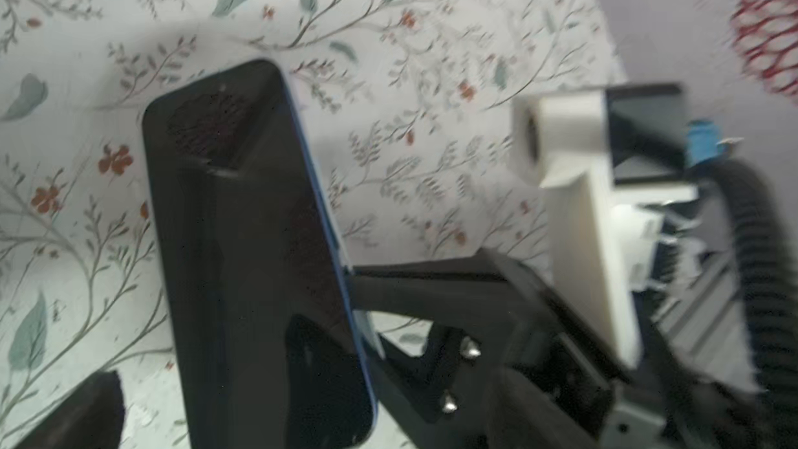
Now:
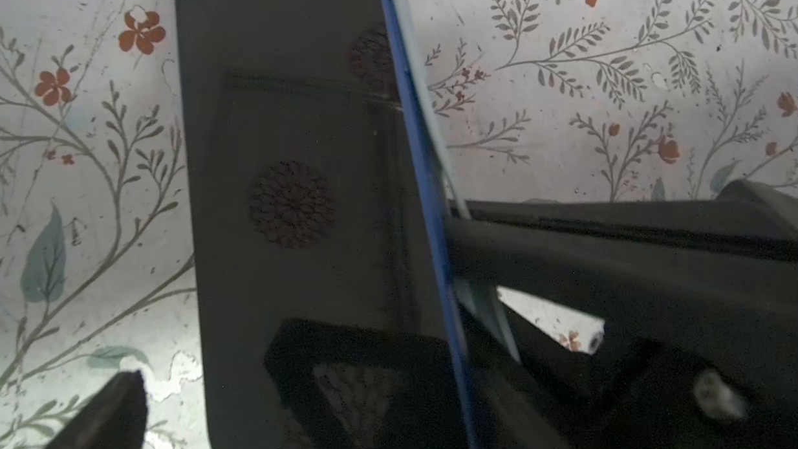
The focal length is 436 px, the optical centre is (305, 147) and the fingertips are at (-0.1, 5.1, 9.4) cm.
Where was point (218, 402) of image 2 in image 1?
[193, 411]
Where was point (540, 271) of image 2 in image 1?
[395, 298]
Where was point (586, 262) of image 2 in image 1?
[416, 289]
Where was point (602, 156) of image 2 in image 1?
[422, 242]
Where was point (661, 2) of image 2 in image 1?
[450, 143]
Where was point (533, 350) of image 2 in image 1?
[391, 354]
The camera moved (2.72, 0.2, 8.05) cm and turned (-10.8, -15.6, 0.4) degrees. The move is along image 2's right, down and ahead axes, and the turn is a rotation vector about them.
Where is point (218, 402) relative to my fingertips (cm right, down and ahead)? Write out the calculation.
Same point in image 1: (193, 411)
Lens distortion: small
With the camera's turn undone = (193, 411) rotated by (10.8, 15.6, -0.4) degrees = (320, 303)
Parallax in x = 320 - 218 = 102 px
Pixels from centre = 320 - 305 = 15 px
Depth = (focal length * move right - pixels from centre * move ahead) / parallax = (436 * 2.72 - 15 * 8.05) / 102 = (1185.92 - 120.75) / 102 = 1065.17 / 102 = 10.4 cm
Right of the camera: about -2.1 cm
Down from the camera: about 5.7 cm
From the fingertips = (right, down, depth) - fingertips = (-2.1, 5.7, 10.4) - (-0.1, 5.1, 9.4) = (-2.0, 0.6, 1.0) cm
Would closing now pinch that exact spot? maybe
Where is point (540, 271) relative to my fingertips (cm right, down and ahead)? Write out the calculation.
Same point in image 1: (395, 298)
Lens distortion: small, but non-square pixels can throw off triangulation
Depth by eye: about 8.5 cm
Right of the camera = (x - centre x) * depth / focal length = (540 - 305) * 8.5 / 436 = 4.6 cm
Down from the camera = (y - centre y) * depth / focal length = (271 - 147) * 8.5 / 436 = 2.4 cm
From the fingertips = (right, down, depth) - fingertips = (4.6, 2.4, 8.5) - (-0.1, 5.1, 9.4) = (4.7, -2.7, -0.9) cm
Would closing now pinch that exact spot? no
